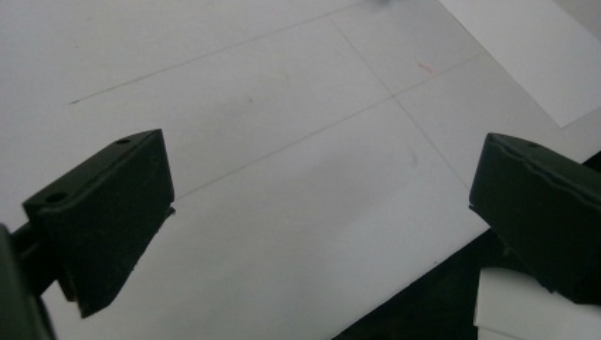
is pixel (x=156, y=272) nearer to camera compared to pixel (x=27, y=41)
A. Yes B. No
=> A. Yes
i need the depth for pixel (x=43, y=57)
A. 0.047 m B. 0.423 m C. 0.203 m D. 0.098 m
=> C. 0.203 m
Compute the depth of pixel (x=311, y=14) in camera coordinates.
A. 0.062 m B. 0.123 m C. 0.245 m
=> C. 0.245 m
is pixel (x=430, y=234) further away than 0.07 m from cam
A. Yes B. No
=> A. Yes
